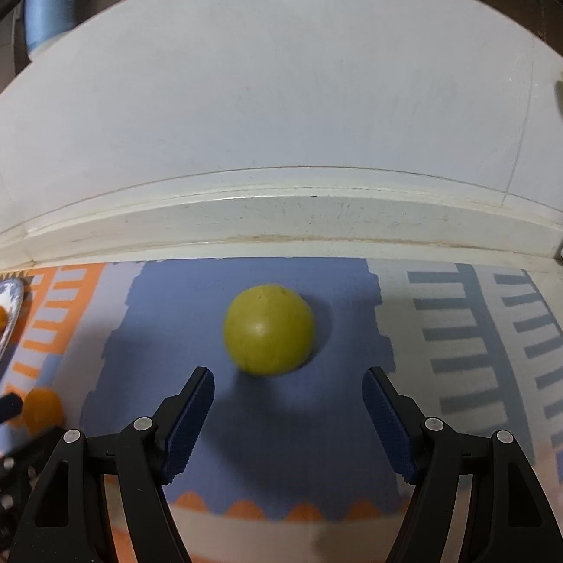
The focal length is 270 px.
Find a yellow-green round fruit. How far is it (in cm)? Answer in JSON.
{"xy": [269, 329], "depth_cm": 12.1}
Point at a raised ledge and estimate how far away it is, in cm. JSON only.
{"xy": [284, 216], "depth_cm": 21.2}
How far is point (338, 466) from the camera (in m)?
0.11
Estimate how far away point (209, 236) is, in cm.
22.7
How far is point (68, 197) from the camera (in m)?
0.20
